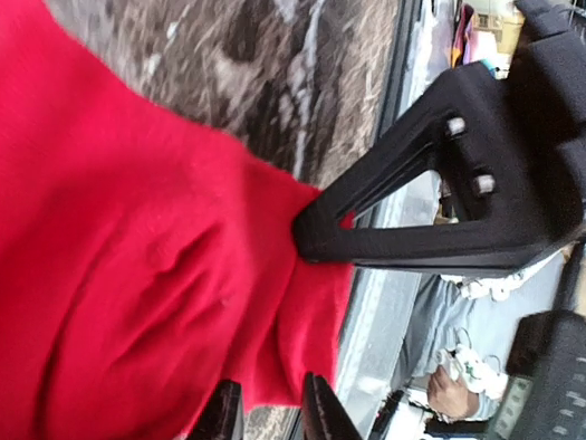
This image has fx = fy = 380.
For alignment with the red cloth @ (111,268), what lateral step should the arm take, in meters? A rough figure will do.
left by 0.03 meters
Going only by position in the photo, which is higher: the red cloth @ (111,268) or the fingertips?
the red cloth @ (111,268)
